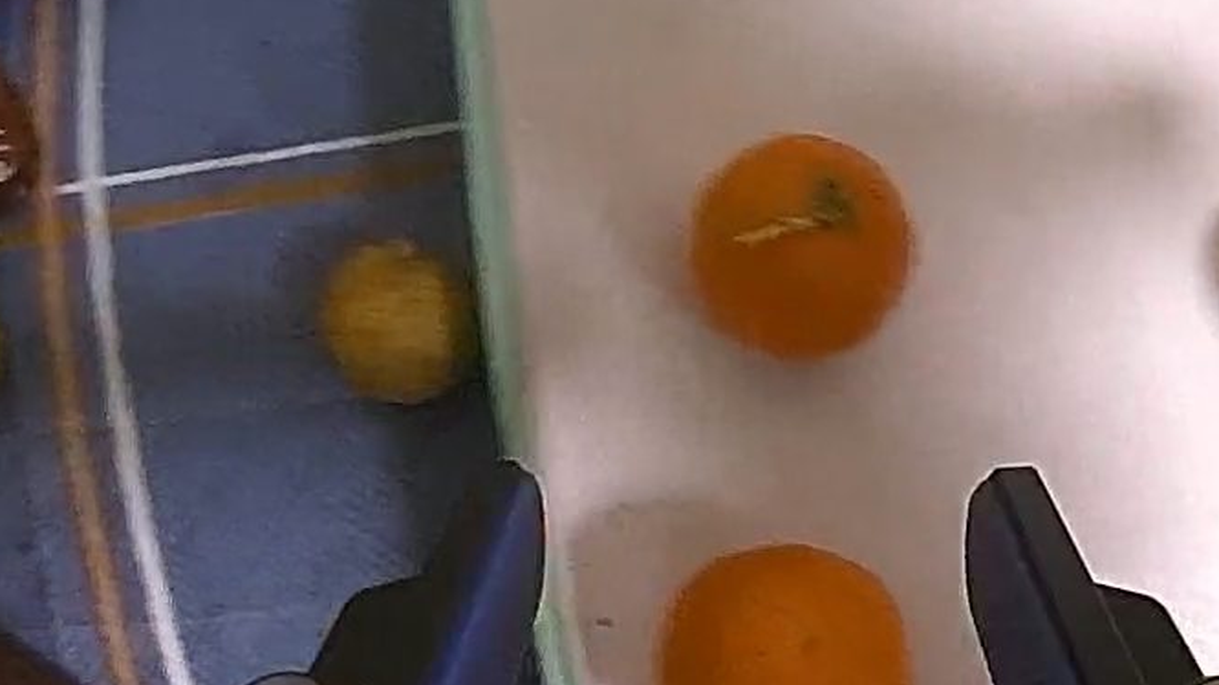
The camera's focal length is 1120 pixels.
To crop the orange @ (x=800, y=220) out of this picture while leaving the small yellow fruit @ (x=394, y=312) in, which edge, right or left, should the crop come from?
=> right
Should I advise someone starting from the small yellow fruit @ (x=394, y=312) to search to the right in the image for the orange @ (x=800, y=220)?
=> yes
